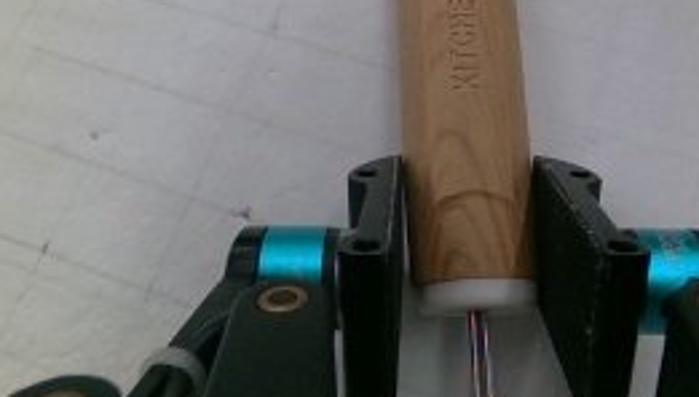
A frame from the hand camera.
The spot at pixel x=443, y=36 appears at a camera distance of 9.5 cm.
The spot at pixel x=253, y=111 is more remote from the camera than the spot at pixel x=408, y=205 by 2.8 cm.
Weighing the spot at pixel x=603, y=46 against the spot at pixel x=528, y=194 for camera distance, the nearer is the spot at pixel x=528, y=194.
